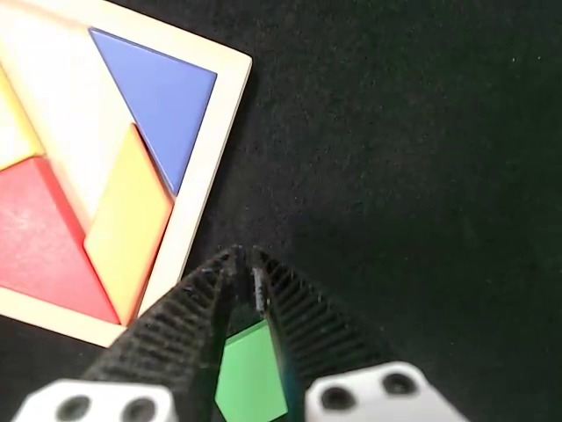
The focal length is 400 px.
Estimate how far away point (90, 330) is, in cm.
15.1
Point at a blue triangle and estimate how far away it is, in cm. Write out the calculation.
Pixel: (164, 90)
Opposite edges: (131, 112), (212, 72)
Size in pixels = sqrt((212 - 131)^2 + (112 - 72)^2) = 90 px
Physical size: about 3.4 cm
Distance = focal length * physical size / size in pixels = 400 * 3.4 / 90 = 15.1 cm
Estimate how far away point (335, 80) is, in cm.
15.9
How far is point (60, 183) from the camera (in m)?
0.152
